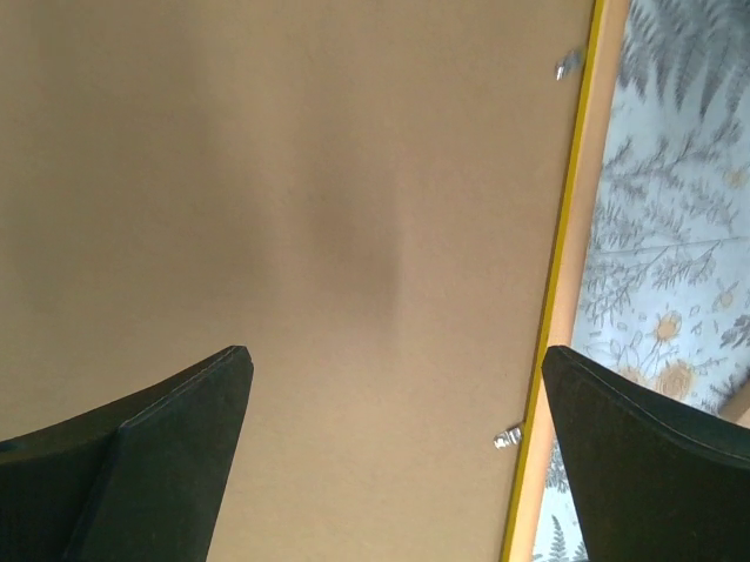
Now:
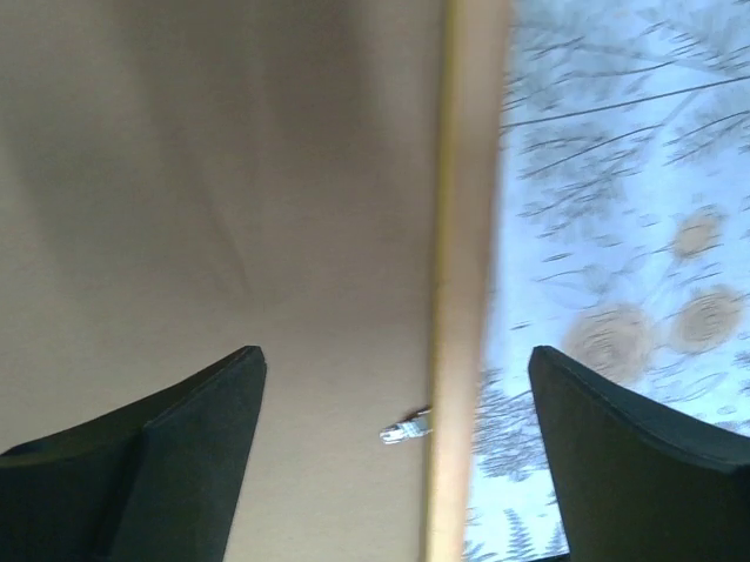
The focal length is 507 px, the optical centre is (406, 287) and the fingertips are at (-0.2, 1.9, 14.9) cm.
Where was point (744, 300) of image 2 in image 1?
[692, 370]
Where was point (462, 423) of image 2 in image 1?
[542, 435]
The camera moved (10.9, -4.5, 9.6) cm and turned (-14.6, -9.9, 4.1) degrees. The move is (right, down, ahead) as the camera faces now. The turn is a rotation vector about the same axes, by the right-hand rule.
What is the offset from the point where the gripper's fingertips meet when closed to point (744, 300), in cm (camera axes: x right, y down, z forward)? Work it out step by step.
In image 1: (692, 370)
Lens distortion: small
Corrected for the turn = (692, 370) rotated by (14.6, 9.9, -4.1) degrees = (821, 215)
Parallax in y = 215 − 300 = -85 px
Pixels from centre = 215 − 287 = -72 px
Depth = (focal length × move down − pixels from centre × move ahead) ÷ parallax = (507 × (-4.5) − (-72) × 9.6) ÷ (-85) = (-2281.5 − (-691.2)) ÷ (-85) = -1590.3 ÷ (-85) = 18.7 cm
Right of the camera = (x − centre x) × depth ÷ focal length = (744 − 406) × 18.7 ÷ 507 = 12.5 cm
Down from the camera = (y − centre y) × depth ÷ focal length = (300 − 287) × 18.7 ÷ 507 = 0.5 cm
Offset = (right, down, depth) − fingertips = (12.5, 0.5, 18.7) − (-0.2, 1.9, 14.9) = (12.7, -1.4, 3.8) cm
Between the fingers? no
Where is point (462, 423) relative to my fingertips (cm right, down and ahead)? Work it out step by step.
In image 1: (542, 435)
Lens distortion: small
Corrected for the turn = (542, 435) rotated by (14.6, 9.9, -4.1) degrees = (640, 293)
Parallax in x = 640 − 462 = 178 px
Pixels from centre = 640 − 406 = 234 px
Depth = (focal length × move right − pixels from centre × move ahead) ÷ parallax = (507 × 10.9 − 234 × 9.6) ÷ 178 = (5526.3 − 2246.4) ÷ 178 = 3279.9 ÷ 178 = 18.4 cm
Right of the camera = (x − centre x) × depth ÷ focal length = (462 − 406) × 18.4 ÷ 507 = 2.0 cm
Down from the camera = (y − centre y) × depth ÷ focal length = (423 − 287) × 18.4 ÷ 507 = 4.9 cm
Offset = (right, down, depth) − fingertips = (2.0, 4.9, 18.4) − (-0.2, 1.9, 14.9) = (2.2, 3.0, 3.5) cm
Between the fingers? no
